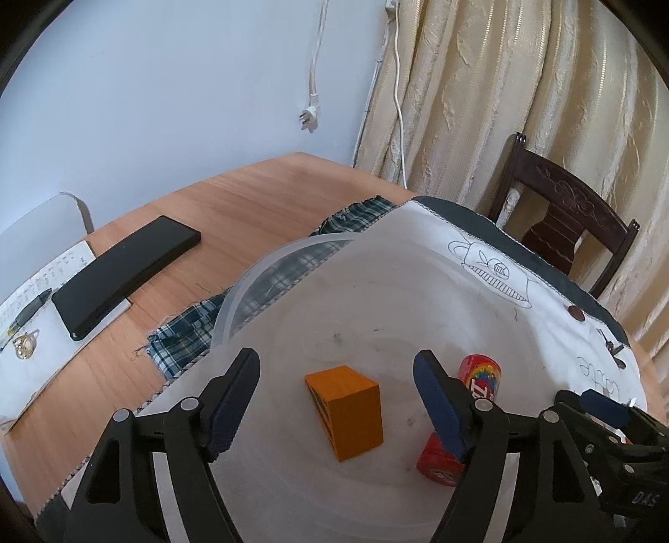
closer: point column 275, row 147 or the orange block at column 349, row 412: The orange block at column 349, row 412.
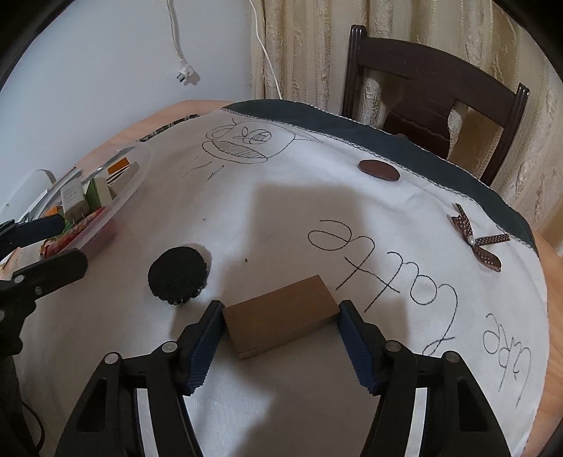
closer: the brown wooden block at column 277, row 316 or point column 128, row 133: The brown wooden block at column 277, row 316.
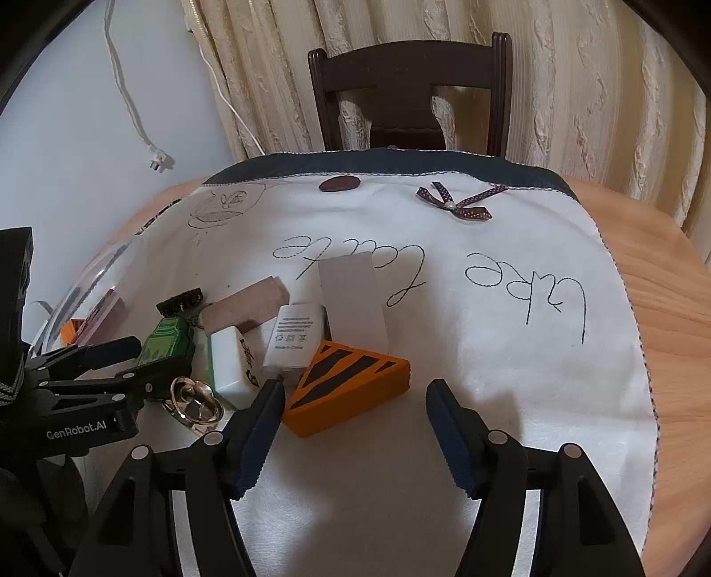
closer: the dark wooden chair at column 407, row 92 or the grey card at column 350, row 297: The grey card.
